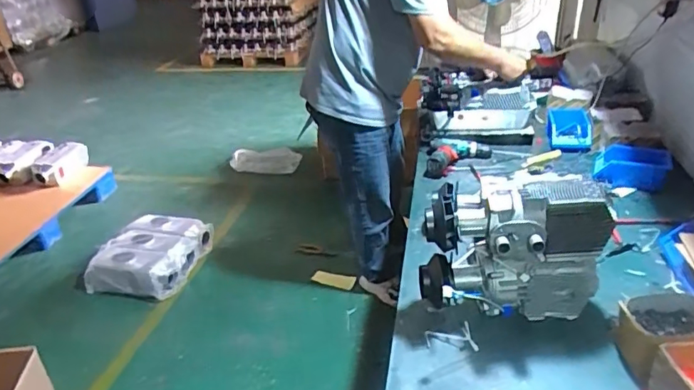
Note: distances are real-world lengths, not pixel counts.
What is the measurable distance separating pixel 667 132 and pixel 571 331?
0.861 metres

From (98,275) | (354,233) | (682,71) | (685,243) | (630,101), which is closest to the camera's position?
(685,243)

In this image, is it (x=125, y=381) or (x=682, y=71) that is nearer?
(x=682, y=71)

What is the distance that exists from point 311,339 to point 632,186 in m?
1.205

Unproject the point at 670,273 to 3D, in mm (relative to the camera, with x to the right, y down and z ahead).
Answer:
(689, 168, 1132)

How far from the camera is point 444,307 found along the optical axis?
1.061 metres

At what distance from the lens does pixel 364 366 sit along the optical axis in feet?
6.090

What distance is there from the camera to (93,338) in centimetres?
212.9

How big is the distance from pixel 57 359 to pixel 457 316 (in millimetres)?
1715

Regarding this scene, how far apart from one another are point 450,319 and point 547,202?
30.5 cm

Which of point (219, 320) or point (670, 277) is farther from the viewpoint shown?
point (219, 320)

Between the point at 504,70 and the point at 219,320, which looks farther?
the point at 219,320

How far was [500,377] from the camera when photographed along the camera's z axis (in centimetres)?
91.6

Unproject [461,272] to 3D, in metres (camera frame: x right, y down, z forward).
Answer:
(0.227, 0.153, 1.053)

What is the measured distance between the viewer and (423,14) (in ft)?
4.683

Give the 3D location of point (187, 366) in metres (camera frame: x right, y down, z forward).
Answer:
(-0.566, 0.612, 1.889)

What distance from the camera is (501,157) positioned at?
1.647m

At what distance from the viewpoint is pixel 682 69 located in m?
1.511

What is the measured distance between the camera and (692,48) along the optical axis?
1470 mm

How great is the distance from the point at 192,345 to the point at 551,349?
1400 mm

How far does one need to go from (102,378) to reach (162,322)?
0.293 metres

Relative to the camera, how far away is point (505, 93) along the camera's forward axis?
1698 mm

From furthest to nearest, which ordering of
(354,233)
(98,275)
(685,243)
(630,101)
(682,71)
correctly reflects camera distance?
(98,275)
(354,233)
(630,101)
(682,71)
(685,243)
